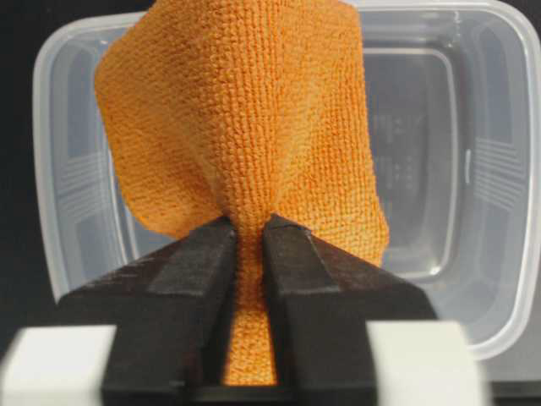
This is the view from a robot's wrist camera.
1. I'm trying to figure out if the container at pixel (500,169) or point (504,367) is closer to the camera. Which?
container at pixel (500,169)
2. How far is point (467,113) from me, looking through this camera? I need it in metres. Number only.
0.269
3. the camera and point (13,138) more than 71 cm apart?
Nope.
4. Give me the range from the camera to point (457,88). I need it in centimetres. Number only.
26.8
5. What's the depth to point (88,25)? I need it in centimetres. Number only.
22.1
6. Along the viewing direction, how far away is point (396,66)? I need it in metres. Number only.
0.273
